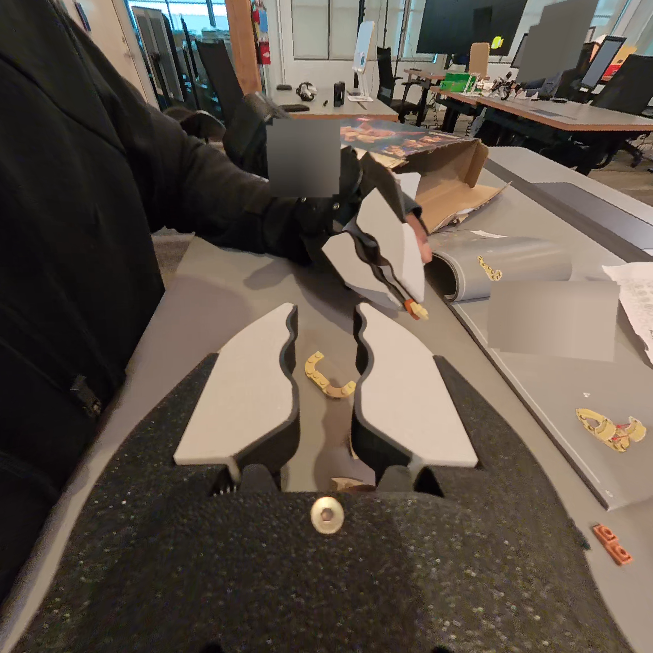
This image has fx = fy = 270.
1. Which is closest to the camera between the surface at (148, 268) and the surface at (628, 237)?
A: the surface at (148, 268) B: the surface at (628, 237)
A
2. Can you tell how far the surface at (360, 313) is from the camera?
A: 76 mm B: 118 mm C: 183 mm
B
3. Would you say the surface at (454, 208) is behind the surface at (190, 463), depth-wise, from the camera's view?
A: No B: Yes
B
